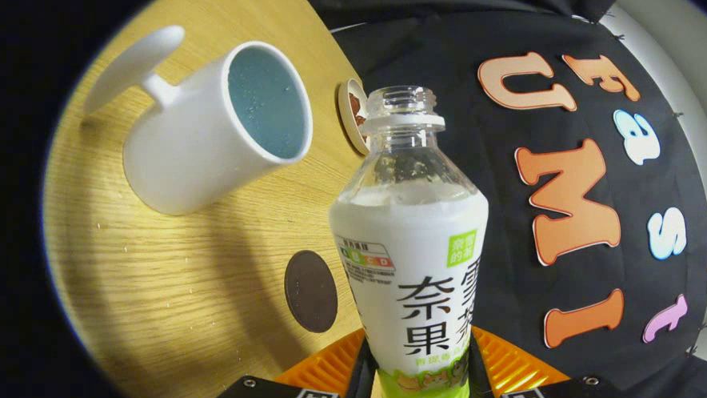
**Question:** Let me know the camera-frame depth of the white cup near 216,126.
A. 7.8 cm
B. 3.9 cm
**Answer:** A

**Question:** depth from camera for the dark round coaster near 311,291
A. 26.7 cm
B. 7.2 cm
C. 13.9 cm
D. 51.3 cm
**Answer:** A

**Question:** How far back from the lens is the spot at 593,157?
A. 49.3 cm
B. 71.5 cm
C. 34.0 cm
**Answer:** A

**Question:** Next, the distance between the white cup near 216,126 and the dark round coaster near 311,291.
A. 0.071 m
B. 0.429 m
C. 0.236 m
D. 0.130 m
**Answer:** C

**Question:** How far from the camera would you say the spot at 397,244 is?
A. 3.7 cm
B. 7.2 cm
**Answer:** B

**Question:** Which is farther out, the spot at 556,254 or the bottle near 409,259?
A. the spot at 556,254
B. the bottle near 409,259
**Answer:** A

